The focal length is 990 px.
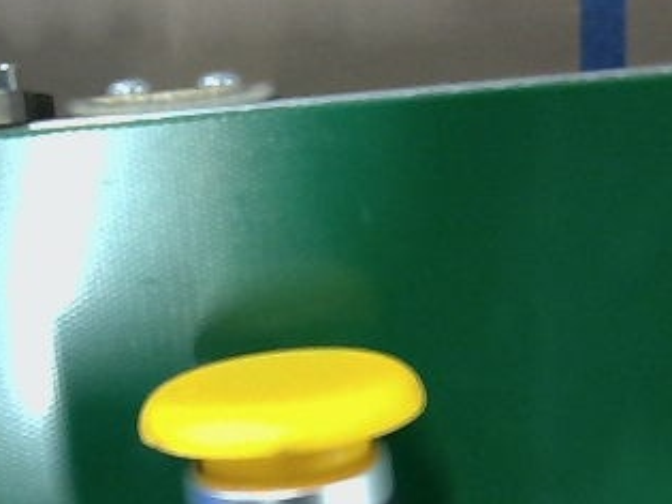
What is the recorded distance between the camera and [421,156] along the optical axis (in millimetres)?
159

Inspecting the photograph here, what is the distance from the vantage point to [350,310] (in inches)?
6.40

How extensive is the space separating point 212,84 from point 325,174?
7.2 centimetres

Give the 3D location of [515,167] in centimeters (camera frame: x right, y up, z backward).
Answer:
(2.8, 1.3, -16.1)

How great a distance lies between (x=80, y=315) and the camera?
15.9cm

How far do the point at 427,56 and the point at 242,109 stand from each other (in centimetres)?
8.0

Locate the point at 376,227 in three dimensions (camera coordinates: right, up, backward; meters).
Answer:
(0.006, 0.004, -0.161)

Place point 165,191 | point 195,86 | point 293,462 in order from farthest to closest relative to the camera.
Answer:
point 195,86 > point 165,191 > point 293,462

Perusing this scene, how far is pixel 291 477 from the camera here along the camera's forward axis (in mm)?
136

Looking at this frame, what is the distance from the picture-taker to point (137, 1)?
0.718ft

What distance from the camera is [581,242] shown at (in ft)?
0.537

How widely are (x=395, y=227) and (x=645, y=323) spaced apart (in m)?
0.044

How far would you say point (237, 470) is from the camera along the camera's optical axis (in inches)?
5.38

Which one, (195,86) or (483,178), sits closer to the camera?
(483,178)

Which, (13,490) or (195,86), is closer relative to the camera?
(13,490)

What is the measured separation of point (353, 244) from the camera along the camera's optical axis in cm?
16.1

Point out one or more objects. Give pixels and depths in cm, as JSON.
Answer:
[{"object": "yellow-capped button", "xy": [286, 406], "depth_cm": 13.5}]

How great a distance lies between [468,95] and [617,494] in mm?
72
